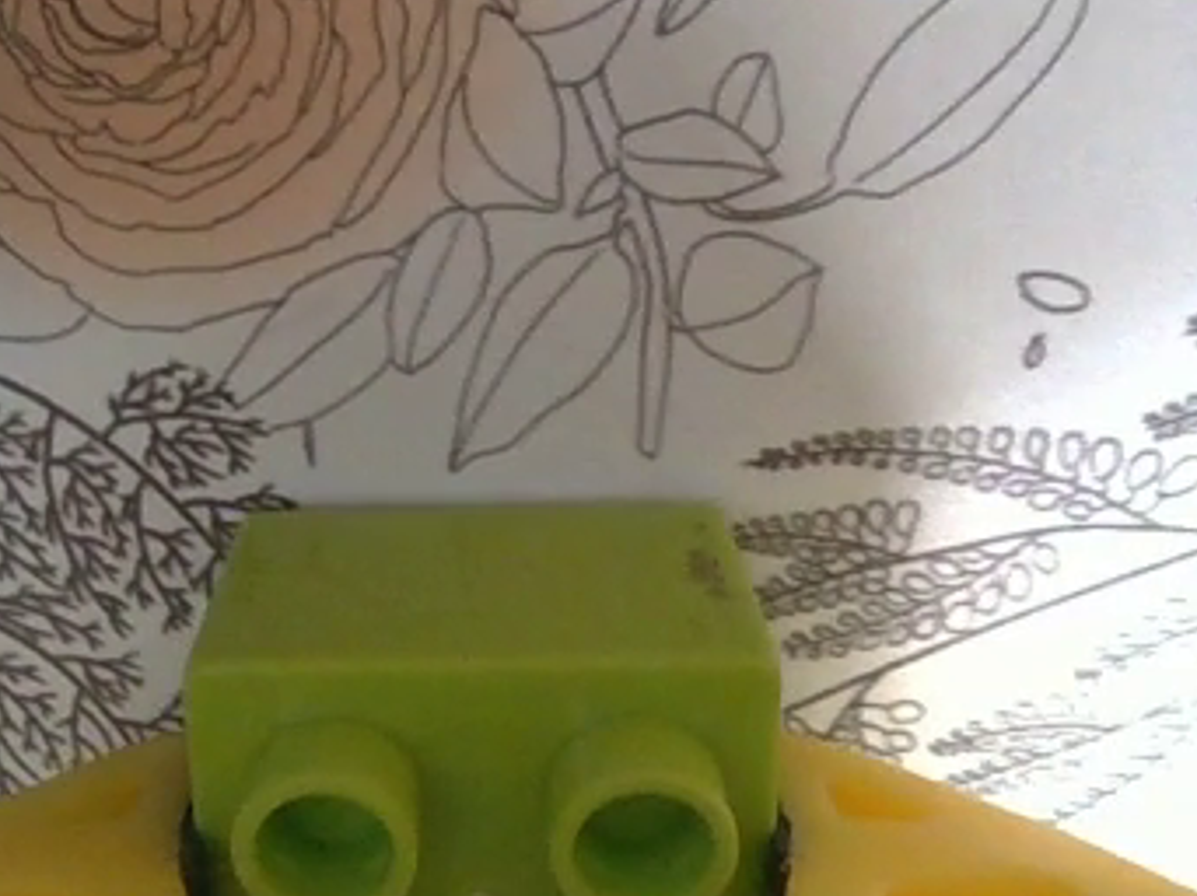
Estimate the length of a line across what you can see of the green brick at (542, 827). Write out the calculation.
Actual span ≈ 3.2 cm
Edges: (195, 833), (780, 823)
Span in pixels = √((780 - 195)² + (833 - 823)²) = 585 px
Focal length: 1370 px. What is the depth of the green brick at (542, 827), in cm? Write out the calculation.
Depth = focal length · actual span / span in pixels = 1370 · 3.2 / 585 = 7.5 cm
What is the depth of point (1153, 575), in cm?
9.0
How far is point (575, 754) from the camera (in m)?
0.072
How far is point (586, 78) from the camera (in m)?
0.082
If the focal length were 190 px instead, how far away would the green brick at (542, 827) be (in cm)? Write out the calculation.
Depth = focal length · actual span / span in pixels = 190 · 3.2 / 585 = 1.0 cm
